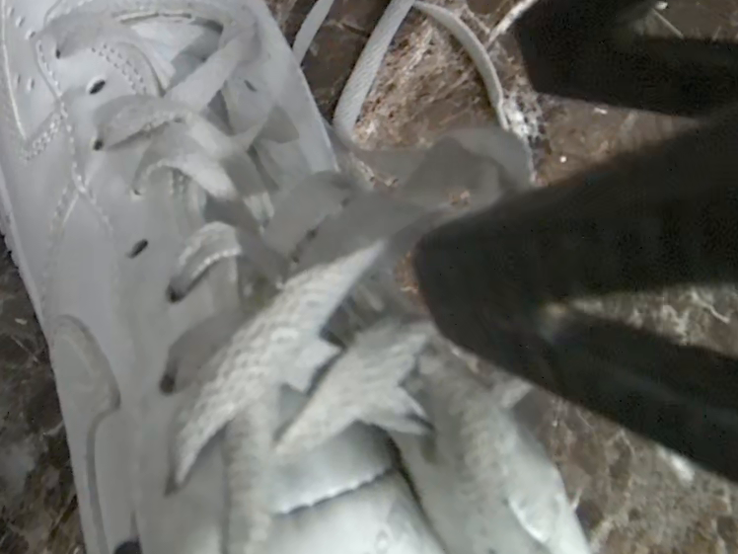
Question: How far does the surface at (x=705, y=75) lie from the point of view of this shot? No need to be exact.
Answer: About 12 centimeters from the camera.

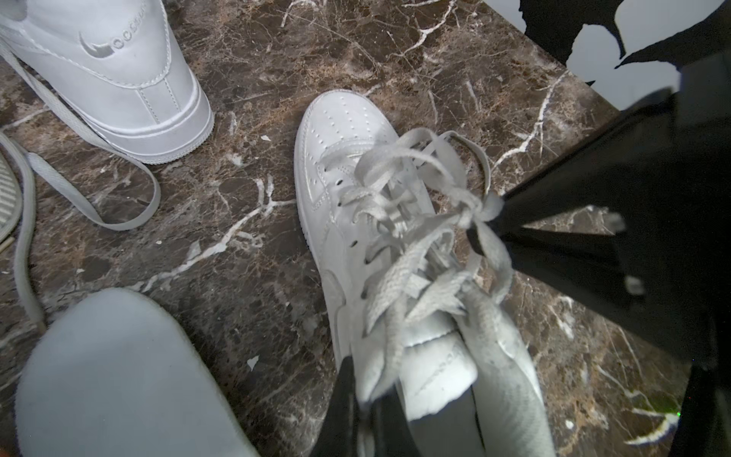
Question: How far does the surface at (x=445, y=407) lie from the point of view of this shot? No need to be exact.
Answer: About 9 centimeters from the camera.

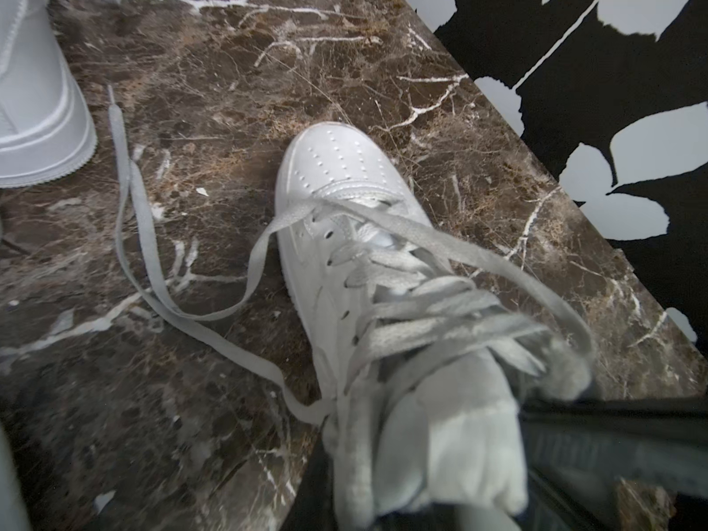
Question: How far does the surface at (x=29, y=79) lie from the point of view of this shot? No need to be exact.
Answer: About 13 centimeters from the camera.

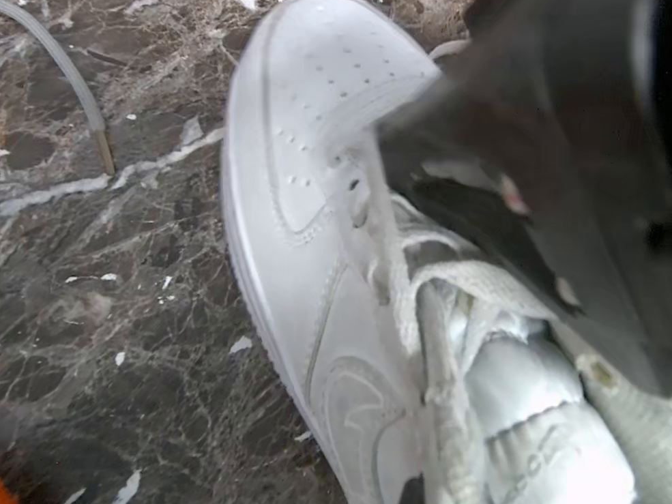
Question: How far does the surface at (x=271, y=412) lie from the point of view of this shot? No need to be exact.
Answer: About 18 centimeters from the camera.

